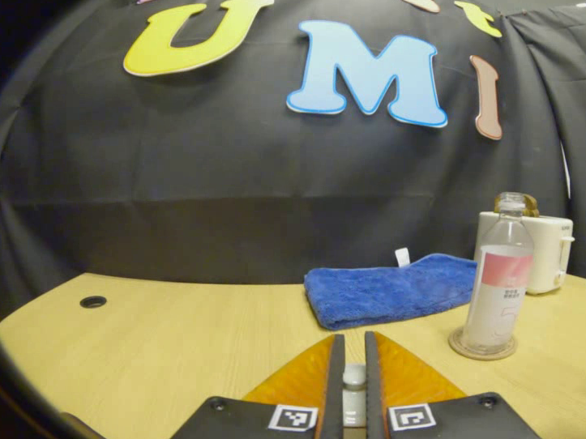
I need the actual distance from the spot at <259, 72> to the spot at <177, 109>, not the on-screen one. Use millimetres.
My estimate is 193 millimetres.
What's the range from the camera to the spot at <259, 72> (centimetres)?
I'd estimate 47.6 centimetres.
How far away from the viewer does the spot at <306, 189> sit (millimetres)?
Estimated at 498 millimetres.
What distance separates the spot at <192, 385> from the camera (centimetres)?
Looks like 19.1 centimetres.
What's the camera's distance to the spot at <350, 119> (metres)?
Maybe 0.494 metres.
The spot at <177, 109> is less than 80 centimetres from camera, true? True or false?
true
